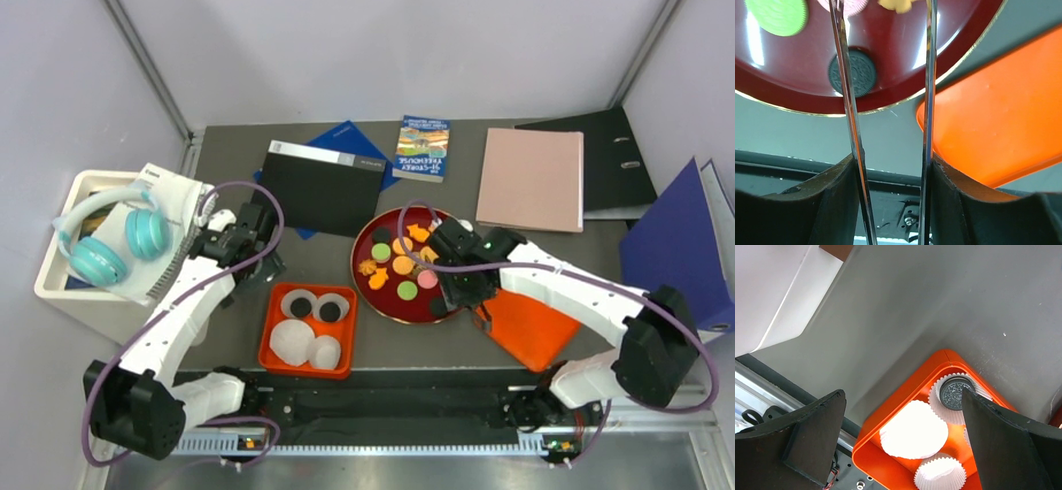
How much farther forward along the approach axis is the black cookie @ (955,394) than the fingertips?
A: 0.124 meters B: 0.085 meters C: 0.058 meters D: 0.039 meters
C
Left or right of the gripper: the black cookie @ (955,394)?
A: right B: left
A
